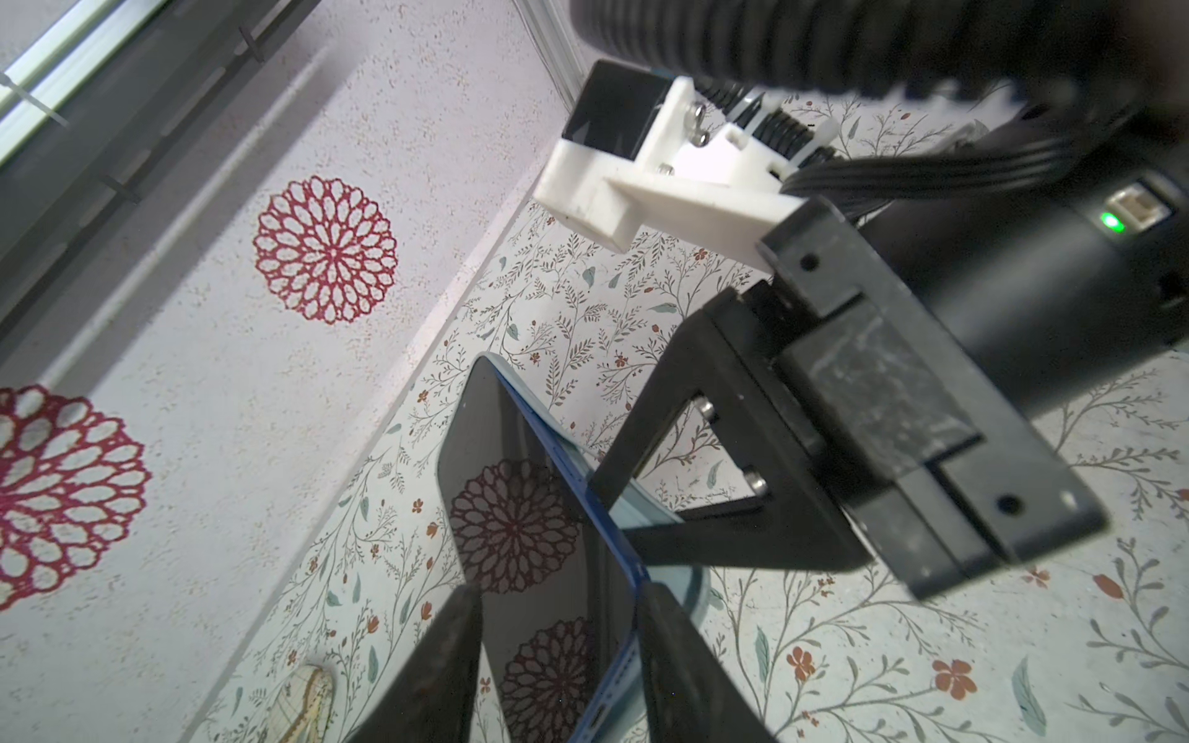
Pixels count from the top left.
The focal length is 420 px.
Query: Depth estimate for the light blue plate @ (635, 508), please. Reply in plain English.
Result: Depth: 14.1 centimeters.
